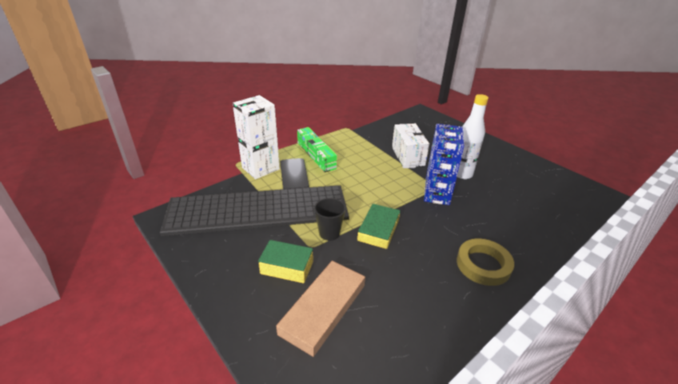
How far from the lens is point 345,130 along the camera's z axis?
1316 millimetres

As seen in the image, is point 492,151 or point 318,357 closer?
point 318,357

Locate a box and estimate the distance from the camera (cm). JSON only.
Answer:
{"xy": [444, 163], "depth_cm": 94.0}

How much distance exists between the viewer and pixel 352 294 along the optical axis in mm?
743

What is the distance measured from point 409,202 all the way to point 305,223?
0.915 ft

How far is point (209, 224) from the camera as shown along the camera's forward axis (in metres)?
0.903

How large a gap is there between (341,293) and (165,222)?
457 millimetres

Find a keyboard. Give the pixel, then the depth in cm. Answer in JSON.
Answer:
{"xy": [245, 210], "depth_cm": 94.7}

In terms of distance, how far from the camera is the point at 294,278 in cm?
79.1

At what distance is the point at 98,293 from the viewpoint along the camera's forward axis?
5.254 feet

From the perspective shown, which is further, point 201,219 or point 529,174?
point 529,174

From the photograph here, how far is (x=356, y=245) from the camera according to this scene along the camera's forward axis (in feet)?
2.904

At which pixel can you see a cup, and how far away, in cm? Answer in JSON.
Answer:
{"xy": [328, 224], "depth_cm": 85.4}

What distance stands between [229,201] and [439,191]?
526 mm

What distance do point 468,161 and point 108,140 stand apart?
7.889ft

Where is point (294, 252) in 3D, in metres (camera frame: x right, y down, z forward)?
(-0.091, 0.124, 0.808)

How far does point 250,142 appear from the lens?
100.8cm

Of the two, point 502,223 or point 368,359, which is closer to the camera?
point 368,359

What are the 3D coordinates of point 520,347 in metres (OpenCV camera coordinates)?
(0.133, 0.114, 0.287)

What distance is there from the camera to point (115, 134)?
6.926ft
